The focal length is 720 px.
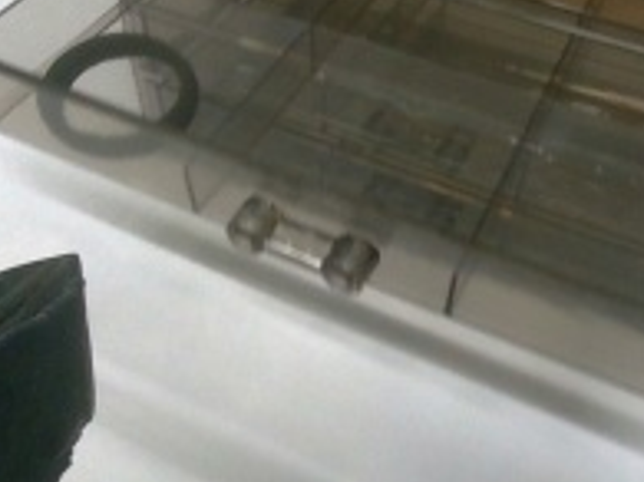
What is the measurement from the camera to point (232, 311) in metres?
0.254

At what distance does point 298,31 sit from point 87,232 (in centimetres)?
11.7

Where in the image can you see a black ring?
[117,84]

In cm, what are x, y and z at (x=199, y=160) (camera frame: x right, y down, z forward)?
(-2.8, -1.9, 17.1)

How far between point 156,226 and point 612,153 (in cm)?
16.9

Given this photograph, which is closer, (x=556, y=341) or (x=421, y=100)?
(x=556, y=341)

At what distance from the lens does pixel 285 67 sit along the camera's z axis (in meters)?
0.234

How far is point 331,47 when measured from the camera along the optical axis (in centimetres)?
22.0

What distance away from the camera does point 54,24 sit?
0.723ft

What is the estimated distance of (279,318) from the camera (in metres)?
0.253

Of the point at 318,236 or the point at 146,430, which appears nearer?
the point at 318,236

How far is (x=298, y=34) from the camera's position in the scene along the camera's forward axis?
0.728 feet

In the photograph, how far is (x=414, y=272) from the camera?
163 millimetres

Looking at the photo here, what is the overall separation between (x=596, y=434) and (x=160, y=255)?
0.165m

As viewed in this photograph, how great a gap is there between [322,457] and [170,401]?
52mm

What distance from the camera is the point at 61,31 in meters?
0.224

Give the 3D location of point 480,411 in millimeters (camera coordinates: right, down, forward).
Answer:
(52, 55, 229)

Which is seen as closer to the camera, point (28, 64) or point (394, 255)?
point (394, 255)
